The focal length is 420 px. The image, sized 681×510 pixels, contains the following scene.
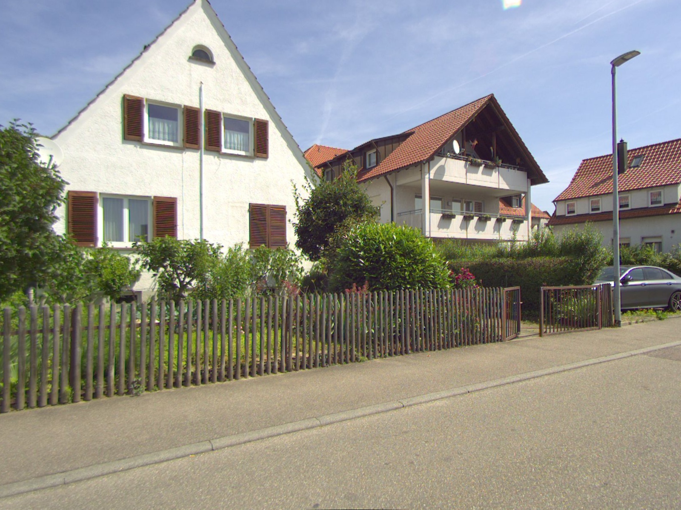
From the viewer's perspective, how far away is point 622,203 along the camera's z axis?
28.1 meters

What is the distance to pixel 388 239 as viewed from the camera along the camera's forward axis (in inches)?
306

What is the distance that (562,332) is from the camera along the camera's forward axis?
8.49m

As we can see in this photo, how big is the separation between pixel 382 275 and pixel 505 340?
2623mm

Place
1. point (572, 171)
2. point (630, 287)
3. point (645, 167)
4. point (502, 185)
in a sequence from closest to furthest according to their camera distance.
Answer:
1. point (630, 287)
2. point (502, 185)
3. point (645, 167)
4. point (572, 171)

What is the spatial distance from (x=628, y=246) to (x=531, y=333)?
1901 centimetres

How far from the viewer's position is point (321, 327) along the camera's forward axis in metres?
6.84

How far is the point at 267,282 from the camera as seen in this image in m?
13.9

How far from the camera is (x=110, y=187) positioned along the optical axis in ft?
38.5

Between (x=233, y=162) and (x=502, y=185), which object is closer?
(x=233, y=162)

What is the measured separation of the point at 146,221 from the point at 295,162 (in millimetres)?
5034

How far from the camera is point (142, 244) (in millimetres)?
12245

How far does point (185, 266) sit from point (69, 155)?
4278mm

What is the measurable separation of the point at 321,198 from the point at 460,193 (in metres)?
14.8

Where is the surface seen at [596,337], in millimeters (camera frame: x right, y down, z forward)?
(5050, 1572, 8025)

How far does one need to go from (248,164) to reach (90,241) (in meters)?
4.96

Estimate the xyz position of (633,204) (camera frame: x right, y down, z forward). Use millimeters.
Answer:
(18381, -3062, 25436)

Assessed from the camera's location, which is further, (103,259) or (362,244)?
(103,259)

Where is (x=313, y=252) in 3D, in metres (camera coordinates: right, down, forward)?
(-0.77, -0.06, 12.43)

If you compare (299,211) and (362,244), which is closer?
(362,244)

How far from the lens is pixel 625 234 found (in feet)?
84.7

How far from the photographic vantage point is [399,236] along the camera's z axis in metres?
7.79

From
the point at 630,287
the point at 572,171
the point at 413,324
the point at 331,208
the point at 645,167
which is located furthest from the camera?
the point at 572,171
